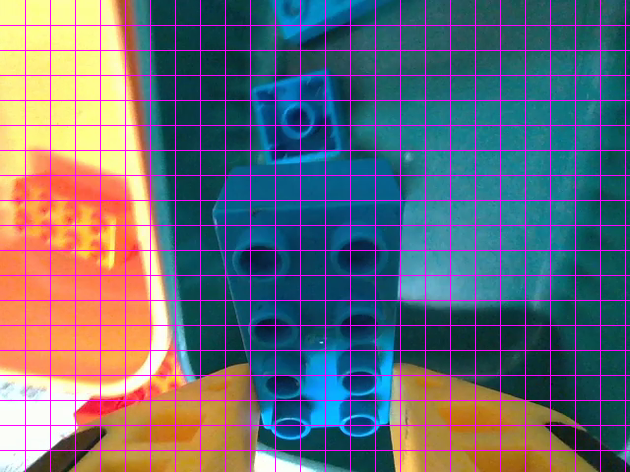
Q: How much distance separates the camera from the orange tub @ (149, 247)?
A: 0.139 metres
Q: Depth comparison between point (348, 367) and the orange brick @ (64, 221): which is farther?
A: the orange brick @ (64, 221)
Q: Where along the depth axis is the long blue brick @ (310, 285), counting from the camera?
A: 0.071 metres
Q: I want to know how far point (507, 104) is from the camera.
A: 0.152 metres
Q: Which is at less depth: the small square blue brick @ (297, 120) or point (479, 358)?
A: the small square blue brick @ (297, 120)
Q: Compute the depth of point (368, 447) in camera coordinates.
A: 0.159 metres
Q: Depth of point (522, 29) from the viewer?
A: 0.142 metres
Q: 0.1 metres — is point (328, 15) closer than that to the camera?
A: no
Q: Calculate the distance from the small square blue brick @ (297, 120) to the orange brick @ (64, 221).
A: 0.137 metres
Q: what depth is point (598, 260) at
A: 0.143 metres
